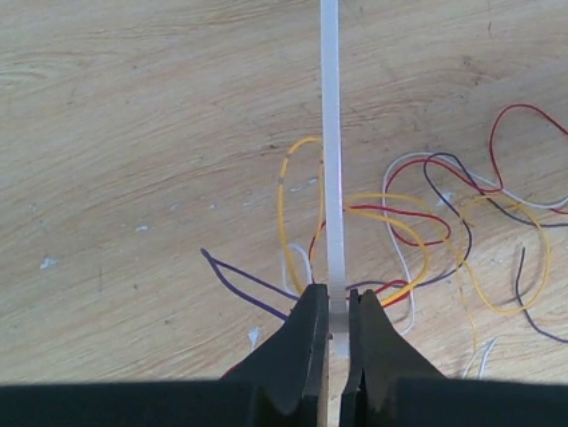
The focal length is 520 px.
| the spot at <56, 194> camera range | 397 mm |
| the spot at <539, 272> observed depth | 393 mm |
| lens-to-spot at <317, 209> distance | 402 mm |
